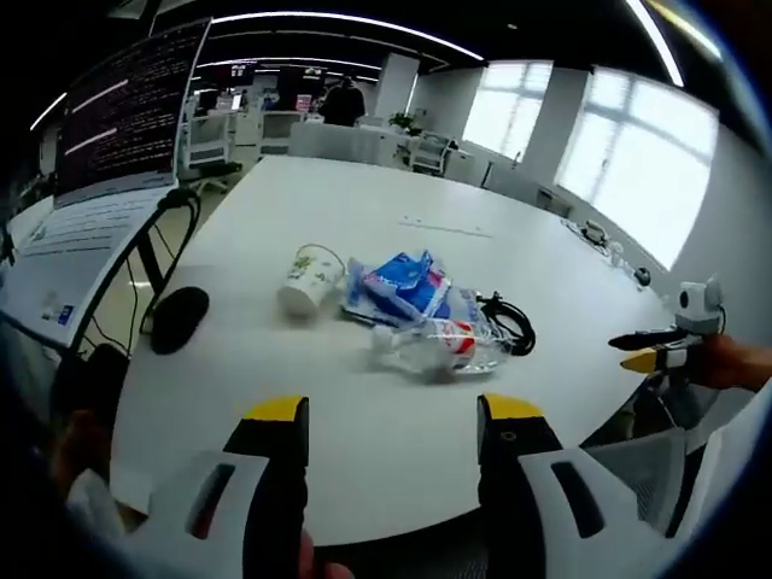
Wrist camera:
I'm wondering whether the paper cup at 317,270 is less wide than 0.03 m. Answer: no
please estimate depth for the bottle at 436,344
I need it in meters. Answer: 0.265 m
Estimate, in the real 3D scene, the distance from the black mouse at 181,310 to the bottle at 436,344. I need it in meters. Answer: 0.305 m
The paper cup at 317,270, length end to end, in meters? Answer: 0.095 m
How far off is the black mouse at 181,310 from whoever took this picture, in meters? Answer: 0.228 m
